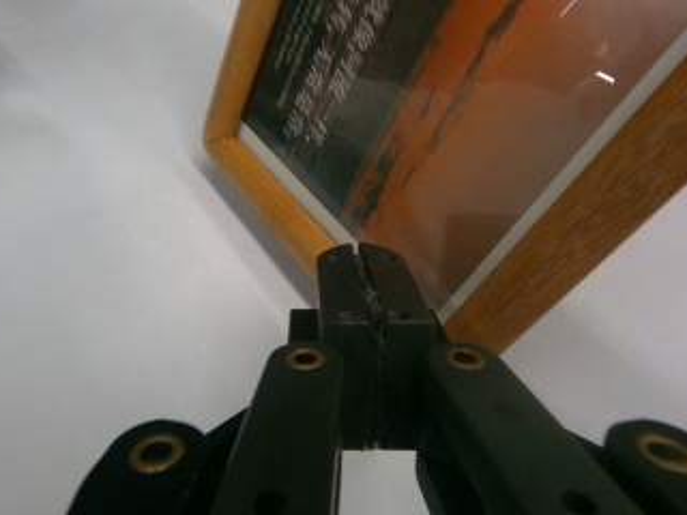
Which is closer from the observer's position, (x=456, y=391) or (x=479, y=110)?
(x=456, y=391)

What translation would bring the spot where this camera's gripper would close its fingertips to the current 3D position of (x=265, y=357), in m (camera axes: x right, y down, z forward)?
(-0.026, 0.023, 0.025)

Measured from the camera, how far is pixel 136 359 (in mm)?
133

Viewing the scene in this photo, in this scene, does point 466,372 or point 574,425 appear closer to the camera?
point 466,372

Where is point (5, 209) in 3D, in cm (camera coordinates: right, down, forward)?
(-11.8, -1.7, 15.6)

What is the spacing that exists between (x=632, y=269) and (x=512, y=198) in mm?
96

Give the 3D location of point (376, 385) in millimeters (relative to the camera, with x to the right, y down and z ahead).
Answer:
(5, 21, 76)

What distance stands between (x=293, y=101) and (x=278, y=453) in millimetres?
114

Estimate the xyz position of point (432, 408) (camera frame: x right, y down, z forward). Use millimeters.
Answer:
(13, 23, 71)

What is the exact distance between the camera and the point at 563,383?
0.467 ft

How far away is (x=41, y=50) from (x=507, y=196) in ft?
0.701

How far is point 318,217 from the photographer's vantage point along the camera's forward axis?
0.469ft

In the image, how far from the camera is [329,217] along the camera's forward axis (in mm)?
140

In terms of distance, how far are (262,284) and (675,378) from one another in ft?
0.426

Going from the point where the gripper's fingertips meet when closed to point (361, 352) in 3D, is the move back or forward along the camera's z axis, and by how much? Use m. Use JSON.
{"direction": "back", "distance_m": 0.037}

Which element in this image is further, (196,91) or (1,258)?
(196,91)

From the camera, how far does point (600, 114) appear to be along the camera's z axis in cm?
8.4

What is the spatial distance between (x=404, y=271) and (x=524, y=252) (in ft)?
0.088

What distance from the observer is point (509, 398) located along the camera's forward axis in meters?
0.063

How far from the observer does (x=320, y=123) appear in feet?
0.446

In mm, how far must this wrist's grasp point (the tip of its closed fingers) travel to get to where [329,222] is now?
33

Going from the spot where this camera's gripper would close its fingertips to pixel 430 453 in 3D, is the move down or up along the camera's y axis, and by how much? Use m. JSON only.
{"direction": "down", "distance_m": 0.024}

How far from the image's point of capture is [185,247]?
0.510ft

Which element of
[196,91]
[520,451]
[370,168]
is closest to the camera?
[520,451]

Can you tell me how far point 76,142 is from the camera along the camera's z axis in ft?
0.574

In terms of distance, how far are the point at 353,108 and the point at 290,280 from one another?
58 millimetres

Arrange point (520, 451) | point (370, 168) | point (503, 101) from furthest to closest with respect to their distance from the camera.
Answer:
1. point (370, 168)
2. point (503, 101)
3. point (520, 451)
